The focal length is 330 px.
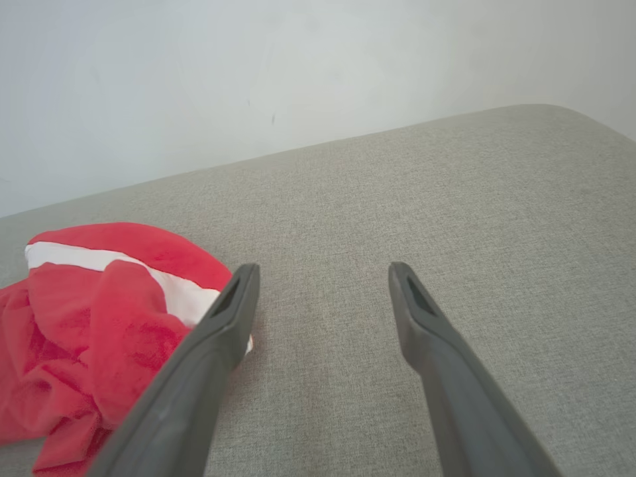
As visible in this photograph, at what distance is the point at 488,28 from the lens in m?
0.48

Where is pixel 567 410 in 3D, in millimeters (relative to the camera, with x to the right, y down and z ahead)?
(123, 85, 151)

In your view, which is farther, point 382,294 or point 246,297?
point 382,294

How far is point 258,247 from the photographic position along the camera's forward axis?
0.28 m

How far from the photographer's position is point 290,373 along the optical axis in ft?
0.64

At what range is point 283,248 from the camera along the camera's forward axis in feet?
0.89

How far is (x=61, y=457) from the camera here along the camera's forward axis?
15.3 cm

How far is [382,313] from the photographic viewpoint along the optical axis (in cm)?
21.0

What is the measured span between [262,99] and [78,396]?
1.661ft

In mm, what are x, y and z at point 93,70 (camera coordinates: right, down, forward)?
(-359, -269, 520)

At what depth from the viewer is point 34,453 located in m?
0.19

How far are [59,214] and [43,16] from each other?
30.9 cm

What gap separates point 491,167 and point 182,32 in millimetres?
481

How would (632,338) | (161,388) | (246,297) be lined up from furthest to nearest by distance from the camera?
(632,338) > (246,297) > (161,388)

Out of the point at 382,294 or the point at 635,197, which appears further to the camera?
the point at 635,197

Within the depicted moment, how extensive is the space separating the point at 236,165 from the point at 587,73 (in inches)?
24.16

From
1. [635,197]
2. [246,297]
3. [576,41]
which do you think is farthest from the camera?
[576,41]

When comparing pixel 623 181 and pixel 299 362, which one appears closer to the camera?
pixel 299 362

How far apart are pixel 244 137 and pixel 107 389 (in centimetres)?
51.8

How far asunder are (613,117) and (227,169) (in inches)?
27.94

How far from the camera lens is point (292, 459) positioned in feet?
0.55

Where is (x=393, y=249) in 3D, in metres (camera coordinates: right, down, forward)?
(0.058, 0.008, 0.247)

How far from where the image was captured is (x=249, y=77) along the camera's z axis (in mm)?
532
